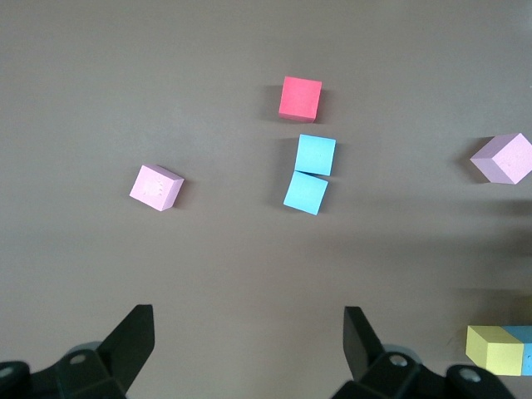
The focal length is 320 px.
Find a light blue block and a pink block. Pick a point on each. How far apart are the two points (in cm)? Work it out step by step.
Light blue block: at (305, 193), depth ≈ 54.5 cm
Pink block: at (300, 97), depth ≈ 52.7 cm
Difference in the image plane ≈ 15.6 cm
Depth difference = 54.5 − 52.7 = 1.8 cm
Distance = √(difference in the image plane² + depth difference²) = √(15.6² + 1.8²) = 15.7 cm
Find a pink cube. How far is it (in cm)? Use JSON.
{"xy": [155, 187], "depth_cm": 55.7}
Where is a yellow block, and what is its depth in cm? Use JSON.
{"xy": [495, 351], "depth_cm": 56.2}
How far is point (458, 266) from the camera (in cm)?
60.9
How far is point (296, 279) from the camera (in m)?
0.627
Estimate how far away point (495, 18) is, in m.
0.553
